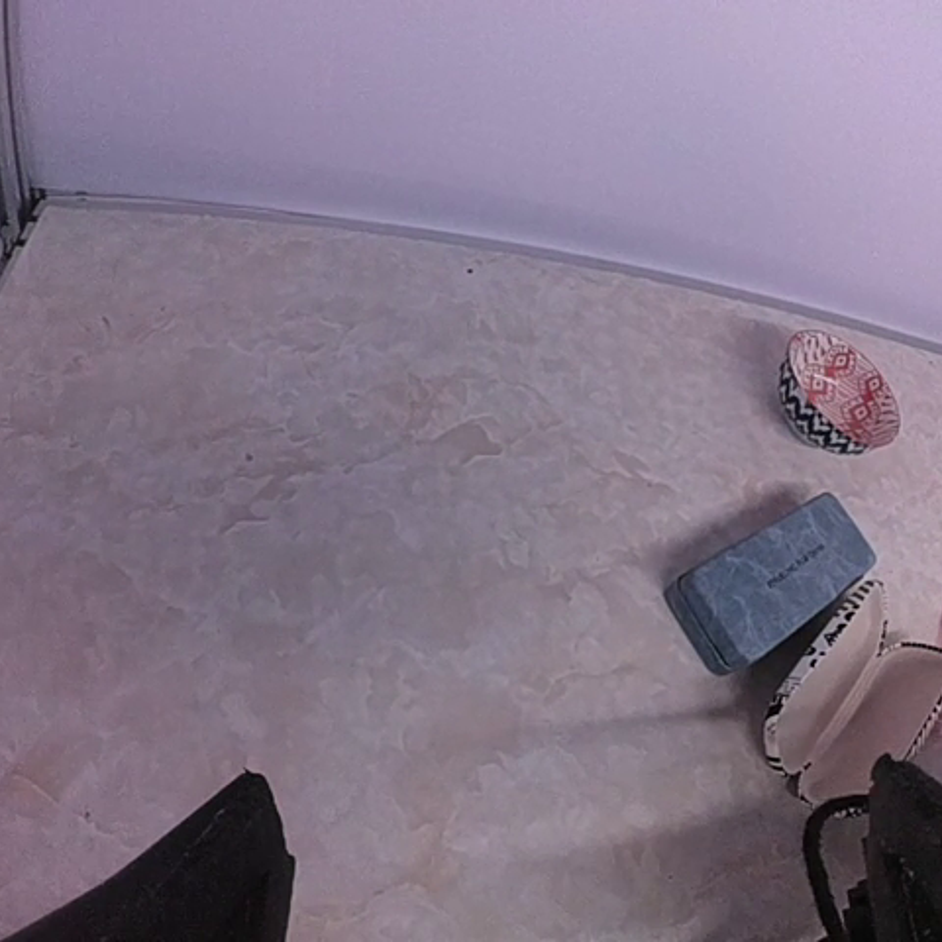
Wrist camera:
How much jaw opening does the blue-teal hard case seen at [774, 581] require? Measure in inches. around 2.6in
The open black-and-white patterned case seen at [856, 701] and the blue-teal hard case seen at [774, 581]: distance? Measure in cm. around 10.7cm
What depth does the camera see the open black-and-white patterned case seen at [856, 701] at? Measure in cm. around 41.9cm
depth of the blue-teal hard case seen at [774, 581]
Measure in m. around 0.414m
